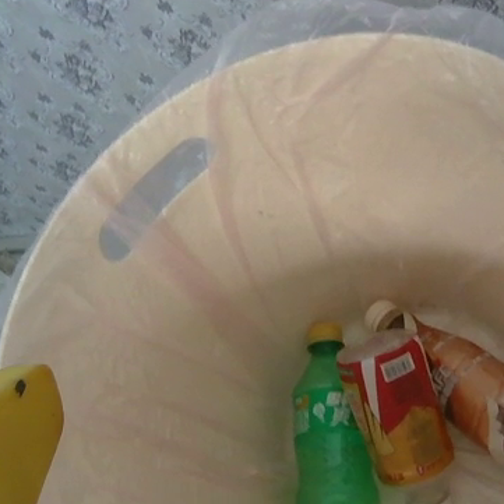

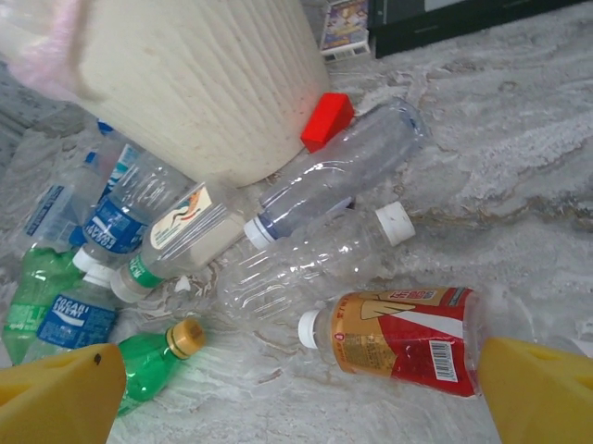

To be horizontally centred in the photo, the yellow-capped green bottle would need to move right.
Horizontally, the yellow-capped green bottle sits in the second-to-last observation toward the right.
